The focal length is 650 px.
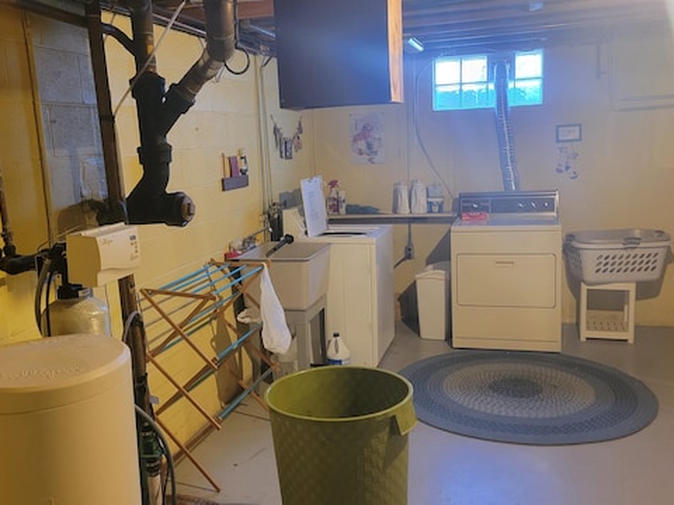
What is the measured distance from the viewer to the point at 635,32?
14.7ft

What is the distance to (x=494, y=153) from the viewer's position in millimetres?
4937

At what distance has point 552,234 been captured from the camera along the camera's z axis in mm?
4153

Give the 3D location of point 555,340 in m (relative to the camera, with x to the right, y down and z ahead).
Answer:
(1.43, 0.57, 4.27)

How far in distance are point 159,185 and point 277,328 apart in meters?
1.09

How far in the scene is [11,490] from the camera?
4.60 ft

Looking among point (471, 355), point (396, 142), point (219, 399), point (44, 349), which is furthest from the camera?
point (396, 142)

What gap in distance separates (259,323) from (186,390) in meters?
0.77

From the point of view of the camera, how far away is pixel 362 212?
16.7 ft

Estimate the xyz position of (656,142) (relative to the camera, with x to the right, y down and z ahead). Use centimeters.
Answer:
(226, -78, 464)

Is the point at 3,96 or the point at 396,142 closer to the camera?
the point at 3,96

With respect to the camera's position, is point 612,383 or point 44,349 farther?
point 612,383

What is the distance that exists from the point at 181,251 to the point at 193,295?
0.51 meters

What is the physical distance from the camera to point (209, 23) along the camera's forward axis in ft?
6.98

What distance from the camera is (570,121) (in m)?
4.77

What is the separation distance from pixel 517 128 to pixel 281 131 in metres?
1.79

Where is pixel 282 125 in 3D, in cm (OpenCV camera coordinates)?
(-38, -88, 448)

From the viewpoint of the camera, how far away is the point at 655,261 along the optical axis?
170 inches

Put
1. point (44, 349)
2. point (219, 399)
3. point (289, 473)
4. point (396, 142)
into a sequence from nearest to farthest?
point (44, 349), point (289, 473), point (219, 399), point (396, 142)

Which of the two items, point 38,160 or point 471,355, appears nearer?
point 38,160

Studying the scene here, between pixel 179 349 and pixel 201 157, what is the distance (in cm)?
97

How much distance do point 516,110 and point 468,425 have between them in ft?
8.43

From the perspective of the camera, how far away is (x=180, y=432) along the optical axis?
308 centimetres
